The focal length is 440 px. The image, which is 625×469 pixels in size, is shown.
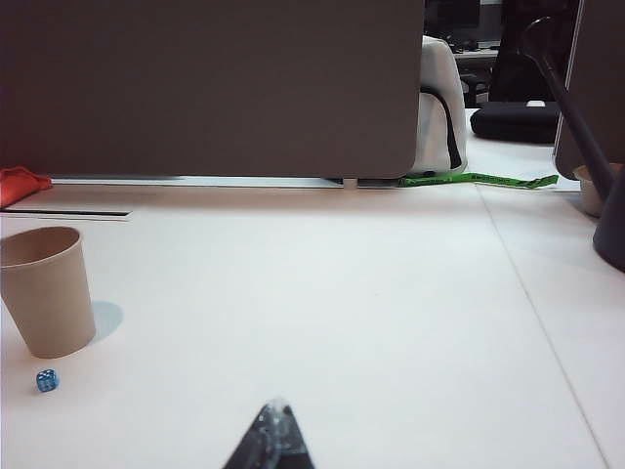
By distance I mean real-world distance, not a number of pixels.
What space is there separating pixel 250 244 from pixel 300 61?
0.28 metres

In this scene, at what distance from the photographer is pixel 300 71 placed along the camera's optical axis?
0.64m

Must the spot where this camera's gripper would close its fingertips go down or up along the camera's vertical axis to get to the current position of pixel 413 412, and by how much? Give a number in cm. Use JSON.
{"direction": "down", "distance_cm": 8.5}

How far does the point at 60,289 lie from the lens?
35.2cm

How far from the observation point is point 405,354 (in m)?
0.36

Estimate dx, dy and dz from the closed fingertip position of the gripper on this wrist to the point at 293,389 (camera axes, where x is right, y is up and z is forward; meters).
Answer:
(-0.009, -0.078, 0.233)

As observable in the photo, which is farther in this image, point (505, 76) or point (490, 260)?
point (505, 76)

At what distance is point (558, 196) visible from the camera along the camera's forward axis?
0.65m

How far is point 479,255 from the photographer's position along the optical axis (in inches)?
19.77

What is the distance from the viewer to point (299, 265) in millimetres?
498

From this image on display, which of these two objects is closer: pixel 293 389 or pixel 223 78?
pixel 293 389

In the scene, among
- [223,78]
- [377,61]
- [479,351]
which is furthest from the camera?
[223,78]

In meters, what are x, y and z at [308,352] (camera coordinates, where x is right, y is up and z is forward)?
(-0.008, -0.098, 0.364)

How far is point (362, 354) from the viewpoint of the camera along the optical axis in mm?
360

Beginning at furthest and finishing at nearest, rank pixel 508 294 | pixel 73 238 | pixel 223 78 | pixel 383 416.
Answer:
1. pixel 223 78
2. pixel 508 294
3. pixel 73 238
4. pixel 383 416

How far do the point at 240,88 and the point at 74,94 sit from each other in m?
0.27

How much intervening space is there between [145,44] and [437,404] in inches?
24.52

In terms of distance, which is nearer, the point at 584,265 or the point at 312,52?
the point at 584,265

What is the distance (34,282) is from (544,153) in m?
0.85

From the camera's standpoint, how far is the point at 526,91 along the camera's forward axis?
2392 millimetres

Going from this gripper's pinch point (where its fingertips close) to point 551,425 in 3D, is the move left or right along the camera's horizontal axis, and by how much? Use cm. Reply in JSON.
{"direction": "right", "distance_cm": 16.0}

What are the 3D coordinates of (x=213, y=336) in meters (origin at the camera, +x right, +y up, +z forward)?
(-0.092, -0.090, 0.388)

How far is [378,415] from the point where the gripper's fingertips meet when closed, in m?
0.23

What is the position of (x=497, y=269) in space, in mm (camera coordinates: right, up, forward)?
(191, -38, 474)

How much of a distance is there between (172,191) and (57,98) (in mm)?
230

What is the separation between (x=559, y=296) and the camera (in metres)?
0.42

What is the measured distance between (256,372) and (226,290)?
0.13 meters
